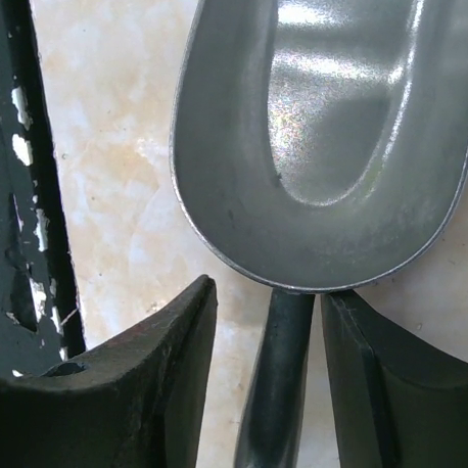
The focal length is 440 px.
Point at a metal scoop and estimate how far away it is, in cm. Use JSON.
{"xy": [322, 136], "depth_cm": 14.4}
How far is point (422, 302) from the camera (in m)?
0.16
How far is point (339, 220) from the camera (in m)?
0.14
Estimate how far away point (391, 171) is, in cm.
13.6
